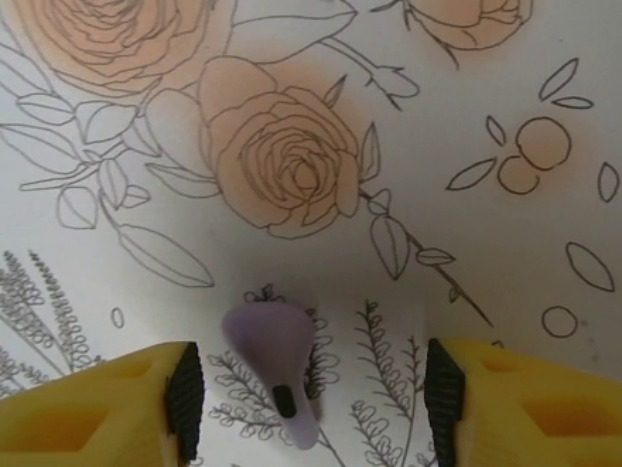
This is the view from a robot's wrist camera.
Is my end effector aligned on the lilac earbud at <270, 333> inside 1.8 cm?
yep
